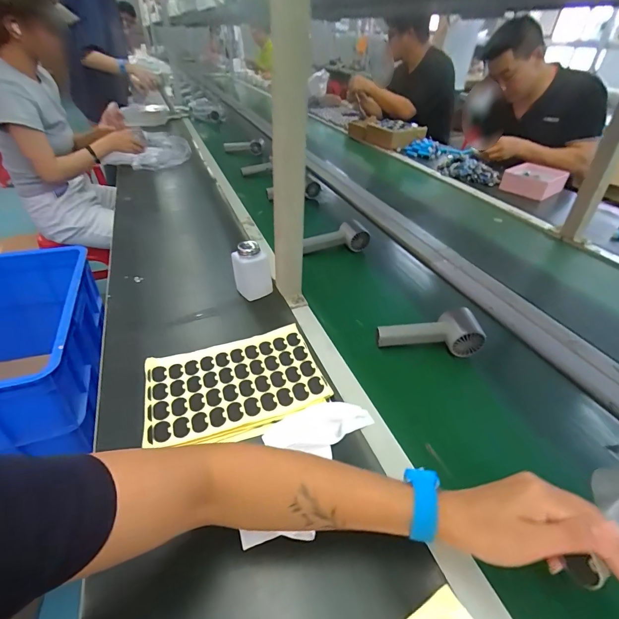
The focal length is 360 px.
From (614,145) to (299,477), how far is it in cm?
93.7

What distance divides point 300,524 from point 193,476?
102mm

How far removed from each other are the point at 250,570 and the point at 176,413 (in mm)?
200

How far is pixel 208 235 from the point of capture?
117.3 centimetres

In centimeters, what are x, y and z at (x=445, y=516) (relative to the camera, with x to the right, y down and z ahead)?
(11.1, 16.9, 29.2)

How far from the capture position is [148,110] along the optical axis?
183.5cm

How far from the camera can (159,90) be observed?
5.810 feet

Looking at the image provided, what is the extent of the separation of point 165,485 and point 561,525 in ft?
0.94

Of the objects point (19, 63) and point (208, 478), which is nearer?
point (208, 478)

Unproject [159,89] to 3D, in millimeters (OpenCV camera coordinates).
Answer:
(-741, -1086, 1766)

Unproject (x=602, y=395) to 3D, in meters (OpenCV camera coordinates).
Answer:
(0.416, 0.122, 0.508)

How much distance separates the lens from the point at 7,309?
37.21 inches

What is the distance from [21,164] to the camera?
1.18m

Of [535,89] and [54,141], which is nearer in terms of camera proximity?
[54,141]

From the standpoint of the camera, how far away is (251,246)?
0.61m

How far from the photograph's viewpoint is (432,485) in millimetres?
307

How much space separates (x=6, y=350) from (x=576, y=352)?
53.63 inches

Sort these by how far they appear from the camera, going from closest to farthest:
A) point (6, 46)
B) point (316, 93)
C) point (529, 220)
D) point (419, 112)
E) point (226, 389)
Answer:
point (226, 389), point (529, 220), point (6, 46), point (419, 112), point (316, 93)

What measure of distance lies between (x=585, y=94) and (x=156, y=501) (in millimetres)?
1860

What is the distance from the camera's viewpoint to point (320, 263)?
2.588 feet

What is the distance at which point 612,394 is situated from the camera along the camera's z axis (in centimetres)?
50.5

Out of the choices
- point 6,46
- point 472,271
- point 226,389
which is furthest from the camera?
point 6,46

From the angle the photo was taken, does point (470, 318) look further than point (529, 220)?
No
